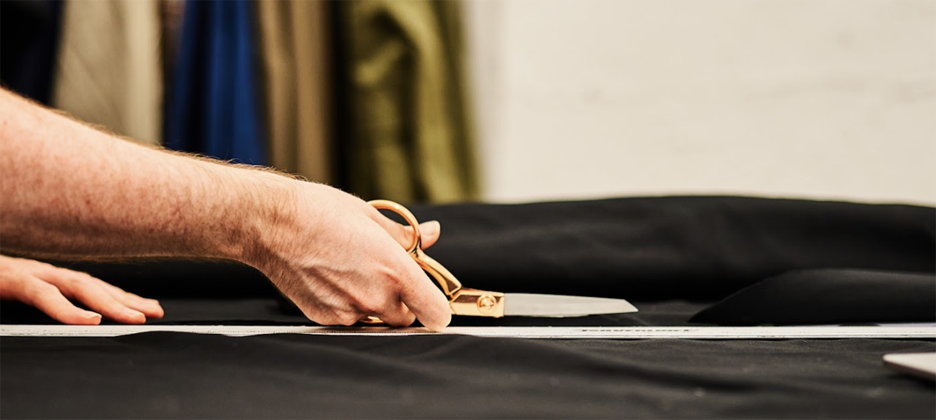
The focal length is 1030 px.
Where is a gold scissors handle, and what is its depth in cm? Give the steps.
Pixel: (442, 275)
Endpoints: (372, 200), (493, 316)
Span in pixels = sqrt((493 - 372)^2 + (316 - 200)^2) = 168 px
Real span ≈ 10.5 cm
Depth = focal length * real span / span in pixels = 1030 * 10.5 / 168 = 64.4 cm
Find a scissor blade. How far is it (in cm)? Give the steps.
Pixel: (561, 305)
Endpoints: (504, 304), (636, 309)
Span in pixels = sqrt((636 - 504)^2 + (309 - 304)^2) = 132 px
Real span ≈ 8.7 cm
Depth = focal length * real span / span in pixels = 1030 * 8.7 / 132 = 67.9 cm
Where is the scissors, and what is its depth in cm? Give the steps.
Pixel: (497, 299)
Endpoints: (368, 202), (636, 311)
Span in pixels = sqrt((636 - 368)^2 + (311 - 202)^2) = 289 px
Real span ≈ 18.4 cm
Depth = focal length * real span / span in pixels = 1030 * 18.4 / 289 = 65.6 cm
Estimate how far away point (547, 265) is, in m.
0.771
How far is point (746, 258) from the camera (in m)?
0.790
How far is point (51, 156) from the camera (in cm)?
53.1
